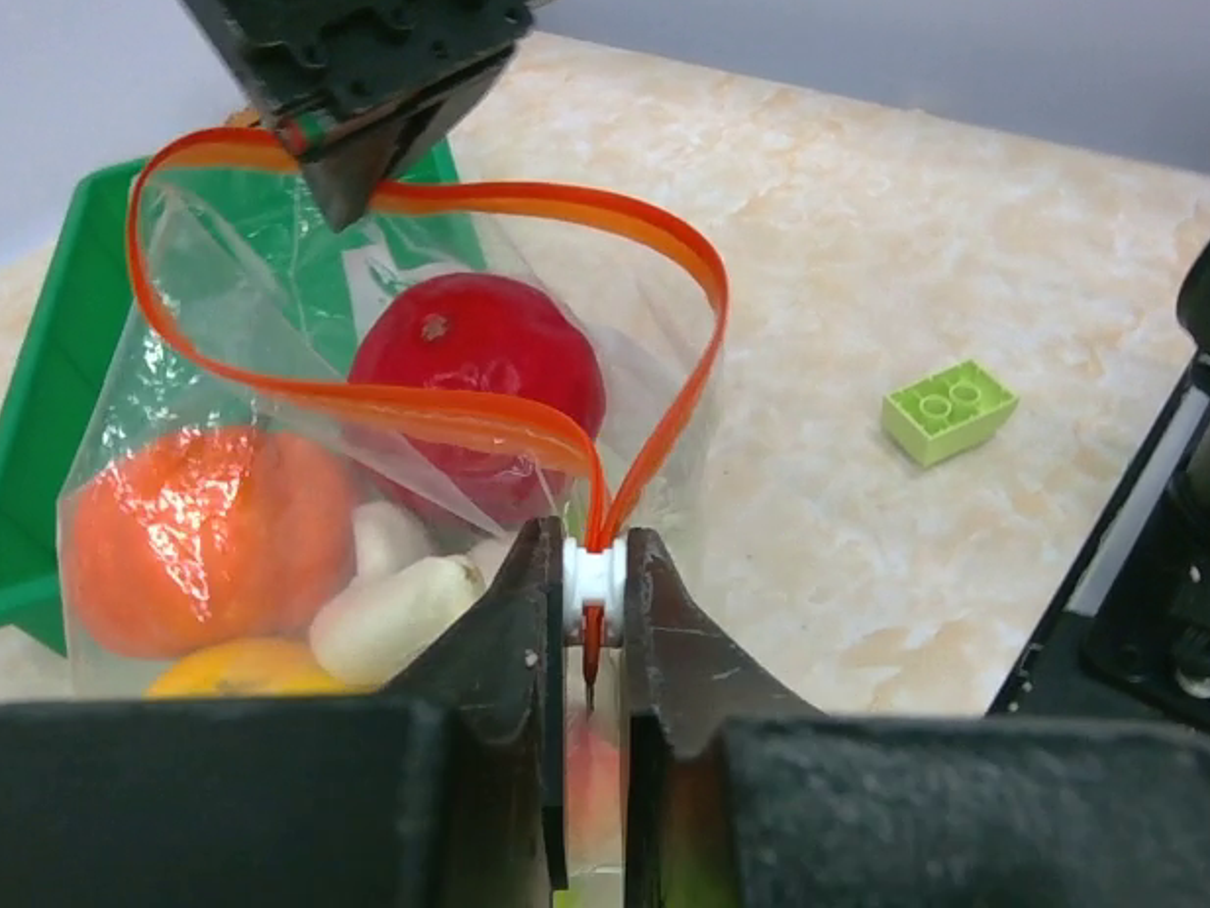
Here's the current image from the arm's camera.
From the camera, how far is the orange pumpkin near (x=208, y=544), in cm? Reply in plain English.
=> The z-distance from the camera to the orange pumpkin near (x=208, y=544) is 21.3 centimeters.
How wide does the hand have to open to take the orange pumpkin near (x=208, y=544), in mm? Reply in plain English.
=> In reality, the orange pumpkin near (x=208, y=544) is 77 millimeters wide.
